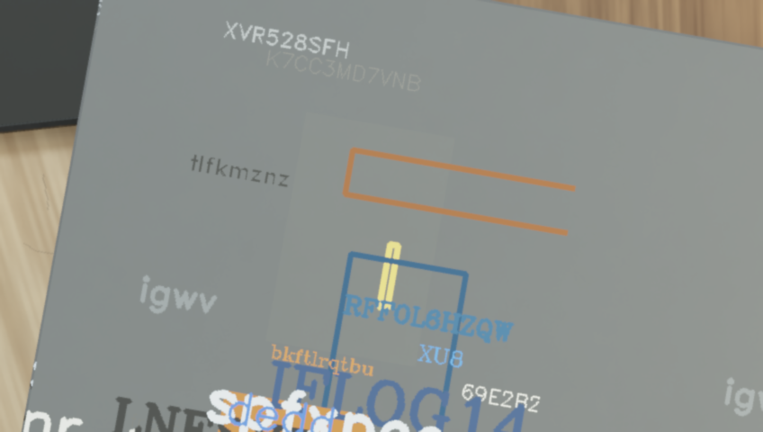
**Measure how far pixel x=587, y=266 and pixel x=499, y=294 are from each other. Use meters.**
0.024

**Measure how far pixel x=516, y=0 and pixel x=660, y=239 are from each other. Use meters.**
0.127

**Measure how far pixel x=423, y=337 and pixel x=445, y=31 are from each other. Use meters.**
0.080

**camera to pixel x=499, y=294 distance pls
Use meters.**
0.440

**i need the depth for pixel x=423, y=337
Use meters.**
0.440

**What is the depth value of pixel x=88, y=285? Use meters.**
0.440

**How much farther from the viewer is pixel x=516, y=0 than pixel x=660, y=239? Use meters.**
0.099

